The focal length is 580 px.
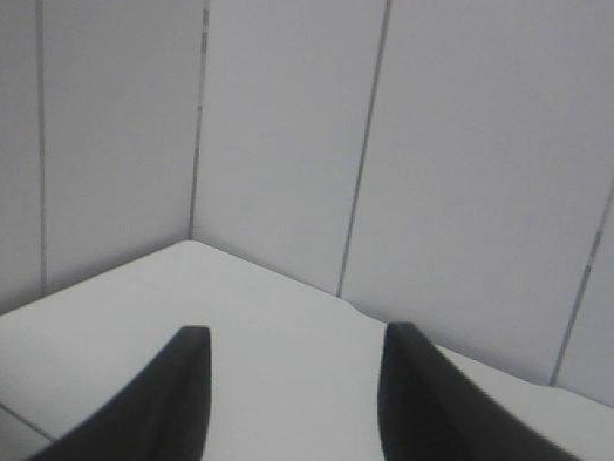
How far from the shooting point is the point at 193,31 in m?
0.769

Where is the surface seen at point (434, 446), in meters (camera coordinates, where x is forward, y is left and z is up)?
(0.087, -0.018, -0.031)

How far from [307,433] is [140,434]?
50.9cm

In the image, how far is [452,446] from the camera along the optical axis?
7.9 cm

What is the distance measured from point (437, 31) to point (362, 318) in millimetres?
360

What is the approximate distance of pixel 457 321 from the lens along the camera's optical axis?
0.684 metres

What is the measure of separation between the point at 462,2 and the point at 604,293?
1.080ft

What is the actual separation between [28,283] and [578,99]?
62.0cm

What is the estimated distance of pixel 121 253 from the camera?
779mm

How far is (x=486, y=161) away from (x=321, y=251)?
240mm

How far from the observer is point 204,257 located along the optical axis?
2.830ft

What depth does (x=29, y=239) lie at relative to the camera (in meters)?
0.654

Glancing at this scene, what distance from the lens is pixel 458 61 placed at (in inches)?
24.67

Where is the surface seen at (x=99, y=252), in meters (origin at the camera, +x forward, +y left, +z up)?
(0.746, 0.265, -0.028)

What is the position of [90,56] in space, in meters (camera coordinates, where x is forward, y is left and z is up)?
(0.648, 0.241, 0.194)

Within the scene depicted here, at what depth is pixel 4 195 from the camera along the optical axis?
612 mm

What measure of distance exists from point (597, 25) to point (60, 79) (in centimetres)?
54.5

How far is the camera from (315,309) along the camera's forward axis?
769mm
